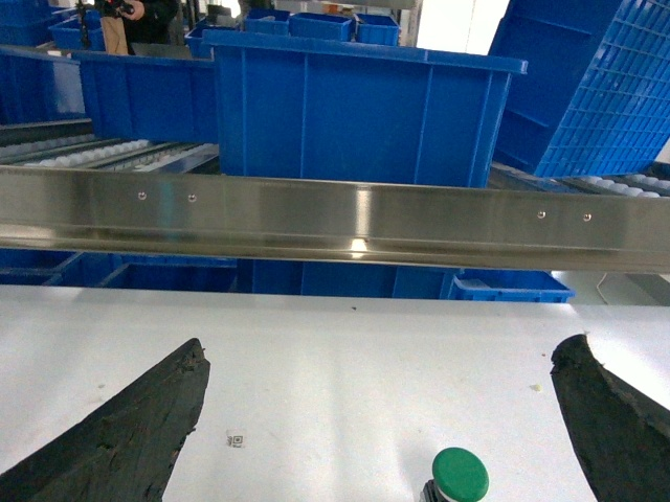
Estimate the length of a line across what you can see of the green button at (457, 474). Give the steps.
Actual size: about 3.6 cm
Endpoints: (433, 474), (487, 474)
Size in pixels = 487 - 433 = 54 px
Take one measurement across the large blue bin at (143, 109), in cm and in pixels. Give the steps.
Actual size: about 16.6 cm
Endpoints: (142, 138), (147, 58)
Size in pixels = sqrt((147 - 142)^2 + (138 - 58)^2) = 80 px
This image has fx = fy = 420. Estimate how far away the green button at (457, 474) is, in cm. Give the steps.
Distance from the camera = focal length * actual size / size in pixels = 420 * 3.6 / 54 = 28.0 cm
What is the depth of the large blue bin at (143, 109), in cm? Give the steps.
Distance from the camera = focal length * actual size / size in pixels = 420 * 16.6 / 80 = 87.2 cm
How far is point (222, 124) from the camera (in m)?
0.469
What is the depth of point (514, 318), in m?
0.564
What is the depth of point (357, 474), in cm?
35.9
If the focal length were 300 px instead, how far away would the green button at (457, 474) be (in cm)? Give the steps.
Distance from the camera = focal length * actual size / size in pixels = 300 * 3.6 / 54 = 20.0 cm
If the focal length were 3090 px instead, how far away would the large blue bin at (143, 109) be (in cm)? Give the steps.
Distance from the camera = focal length * actual size / size in pixels = 3090 * 16.6 / 80 = 641.2 cm
